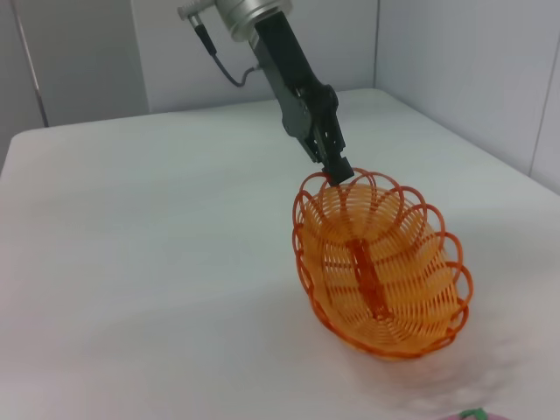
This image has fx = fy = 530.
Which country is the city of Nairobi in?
Nairobi is in Kenya.
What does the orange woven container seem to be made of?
Woven plastic or wicker
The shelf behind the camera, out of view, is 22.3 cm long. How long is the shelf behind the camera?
The shelf behind the camera is 22.3 cm long.
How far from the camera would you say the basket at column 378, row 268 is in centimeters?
42.5 centimeters
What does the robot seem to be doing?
The robot arm seems to be gripping or handling an orange basket by its rim.
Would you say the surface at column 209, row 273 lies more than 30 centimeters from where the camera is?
yep
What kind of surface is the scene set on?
It is set on a plain, smooth white surface like a tabletop.
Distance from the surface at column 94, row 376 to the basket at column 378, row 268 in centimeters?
22.4 centimeters
